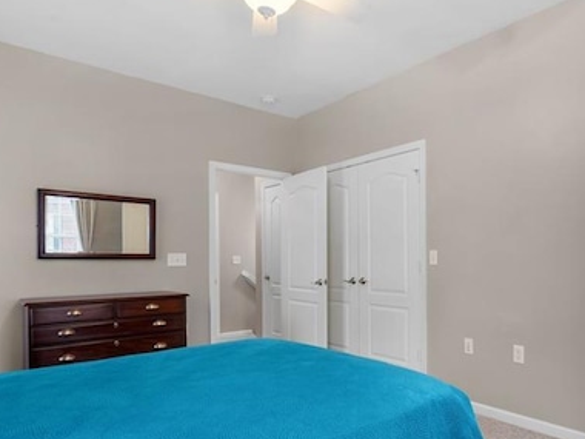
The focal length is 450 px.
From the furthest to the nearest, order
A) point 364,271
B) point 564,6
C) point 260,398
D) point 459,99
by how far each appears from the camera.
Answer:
point 364,271, point 459,99, point 564,6, point 260,398

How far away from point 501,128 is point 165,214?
2.88 m

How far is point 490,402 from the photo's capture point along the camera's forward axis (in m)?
2.89

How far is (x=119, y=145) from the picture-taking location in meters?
4.03

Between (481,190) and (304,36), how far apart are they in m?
1.67

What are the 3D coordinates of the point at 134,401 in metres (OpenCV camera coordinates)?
(-0.52, 0.62, 1.55)

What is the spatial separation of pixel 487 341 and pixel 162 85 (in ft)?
11.4

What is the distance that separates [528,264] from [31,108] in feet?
12.3

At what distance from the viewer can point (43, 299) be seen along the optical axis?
3.46m

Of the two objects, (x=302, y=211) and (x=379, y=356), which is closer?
(x=379, y=356)

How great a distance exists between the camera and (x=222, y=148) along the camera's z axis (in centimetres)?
455

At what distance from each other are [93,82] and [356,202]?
7.76 feet

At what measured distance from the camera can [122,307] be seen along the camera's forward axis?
3475mm

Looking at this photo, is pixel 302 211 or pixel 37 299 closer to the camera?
pixel 37 299

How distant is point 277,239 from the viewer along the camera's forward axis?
5.60m

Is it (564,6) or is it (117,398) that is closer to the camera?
(117,398)

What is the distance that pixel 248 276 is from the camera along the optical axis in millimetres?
6691

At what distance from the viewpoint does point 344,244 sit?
432 centimetres

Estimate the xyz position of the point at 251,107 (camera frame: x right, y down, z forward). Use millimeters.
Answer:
(-377, -1120, 4748)

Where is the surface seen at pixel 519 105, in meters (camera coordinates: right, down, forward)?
(1.53, -0.77, 2.88)

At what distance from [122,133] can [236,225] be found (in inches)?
115

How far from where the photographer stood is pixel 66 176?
3.80 meters

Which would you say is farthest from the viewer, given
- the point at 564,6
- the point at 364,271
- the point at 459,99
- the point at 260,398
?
the point at 364,271
